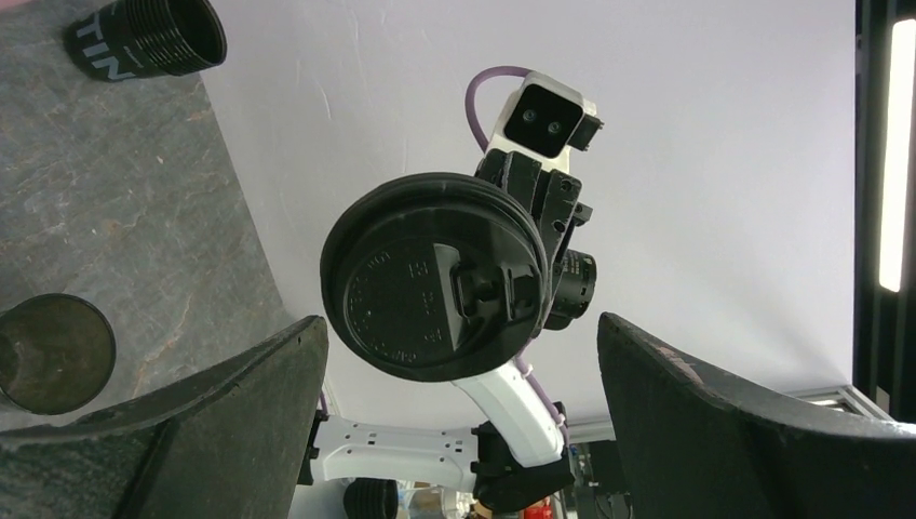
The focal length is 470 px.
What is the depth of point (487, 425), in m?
0.582
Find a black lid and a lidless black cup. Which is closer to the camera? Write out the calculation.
Black lid: at (433, 258), depth ≈ 16.6 cm
Lidless black cup: at (144, 38), depth ≈ 46.7 cm
Compare the depths: 16.6 < 46.7
Closer: black lid
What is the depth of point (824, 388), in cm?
82.2
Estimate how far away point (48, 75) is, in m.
0.469
